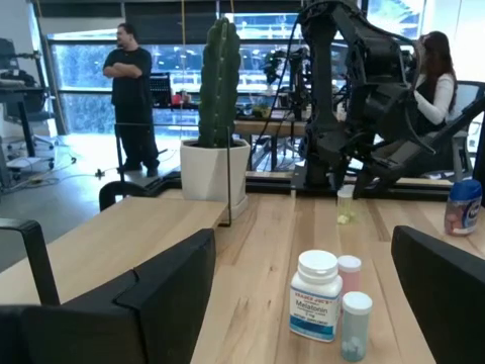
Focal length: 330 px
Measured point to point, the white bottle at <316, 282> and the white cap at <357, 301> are 4.0 centimeters apart.
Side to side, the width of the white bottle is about 4.9 centimeters.
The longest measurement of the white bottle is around 8.9 centimeters.
